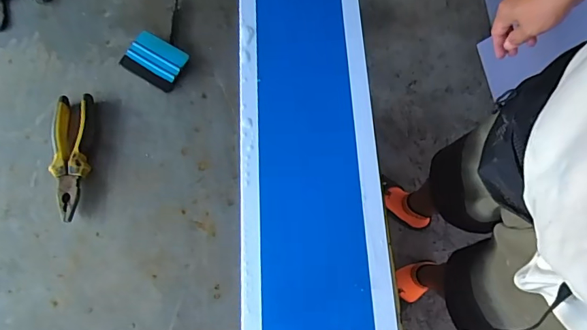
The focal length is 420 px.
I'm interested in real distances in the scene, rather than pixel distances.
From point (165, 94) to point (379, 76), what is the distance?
3.418 feet

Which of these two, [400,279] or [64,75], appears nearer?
[64,75]

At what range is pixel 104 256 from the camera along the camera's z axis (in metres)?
0.576

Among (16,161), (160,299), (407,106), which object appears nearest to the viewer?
(160,299)

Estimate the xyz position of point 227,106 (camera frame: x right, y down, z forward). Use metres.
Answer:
(-0.103, -0.091, 0.659)

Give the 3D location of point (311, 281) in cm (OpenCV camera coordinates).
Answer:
(2.4, 15.6, 56.9)

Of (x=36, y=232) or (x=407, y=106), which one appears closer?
(x=36, y=232)

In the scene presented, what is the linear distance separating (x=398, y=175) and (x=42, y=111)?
41.26 inches

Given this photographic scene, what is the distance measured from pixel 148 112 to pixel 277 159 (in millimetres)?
210

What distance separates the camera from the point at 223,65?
2.229ft

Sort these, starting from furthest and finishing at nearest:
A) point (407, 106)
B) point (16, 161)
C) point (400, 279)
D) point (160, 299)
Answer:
point (407, 106), point (400, 279), point (16, 161), point (160, 299)

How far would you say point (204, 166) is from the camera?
616mm

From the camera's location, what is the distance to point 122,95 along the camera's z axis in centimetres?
66.1

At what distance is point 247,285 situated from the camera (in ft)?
1.839

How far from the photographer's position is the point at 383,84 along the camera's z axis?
1.522 meters

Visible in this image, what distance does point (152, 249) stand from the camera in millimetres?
581

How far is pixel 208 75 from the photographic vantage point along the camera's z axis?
0.669 m

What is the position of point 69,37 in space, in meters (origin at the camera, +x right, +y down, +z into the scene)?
(-0.368, -0.208, 0.692)

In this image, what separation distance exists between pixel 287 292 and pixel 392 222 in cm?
86.2

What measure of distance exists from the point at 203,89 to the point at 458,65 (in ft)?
3.851

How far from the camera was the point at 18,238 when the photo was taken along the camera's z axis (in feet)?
1.935

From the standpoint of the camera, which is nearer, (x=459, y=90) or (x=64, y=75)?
(x=64, y=75)

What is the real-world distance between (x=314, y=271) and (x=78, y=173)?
358 mm
